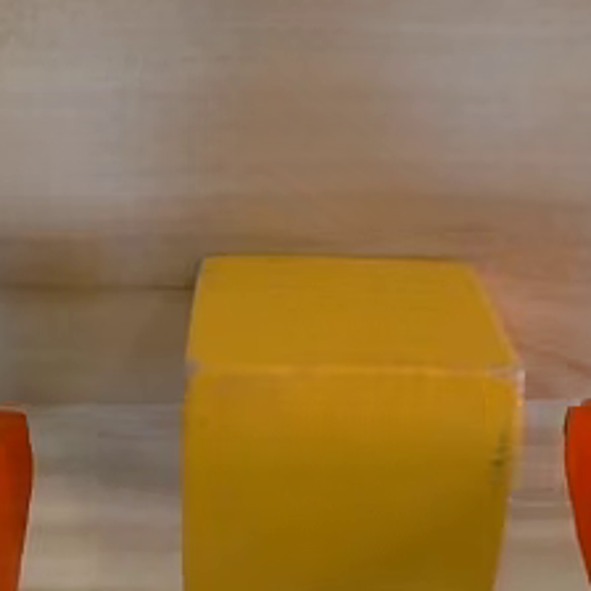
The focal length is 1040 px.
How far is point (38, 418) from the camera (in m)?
0.160
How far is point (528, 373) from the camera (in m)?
0.157
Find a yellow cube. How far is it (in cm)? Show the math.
Position in the image: (349, 449)
Edges: (183, 455), (513, 455)
Size in the image = 513 - 183 = 330 px
Real size ~ 3.7 cm
Distance from the camera = focal length * real size / size in the image = 1040 * 3.7 / 330 = 11.7 cm
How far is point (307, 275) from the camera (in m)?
0.141
